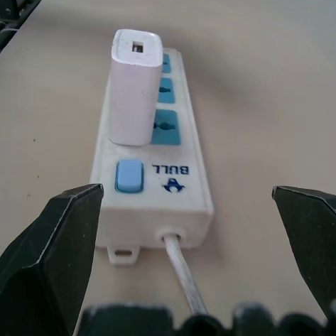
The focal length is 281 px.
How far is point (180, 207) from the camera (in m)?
0.129
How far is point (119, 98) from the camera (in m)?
0.130
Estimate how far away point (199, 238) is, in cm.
14.1
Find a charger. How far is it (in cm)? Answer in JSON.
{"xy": [133, 87], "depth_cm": 12.7}
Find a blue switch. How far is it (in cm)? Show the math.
Pixel: (128, 176)
Opposite edges: (116, 176), (143, 176)
Size in pixels = 143 - 116 = 27 px
Real size: about 1.3 cm
Distance from the camera = focal length * real size / size in pixels = 281 * 1.3 / 27 = 13.5 cm
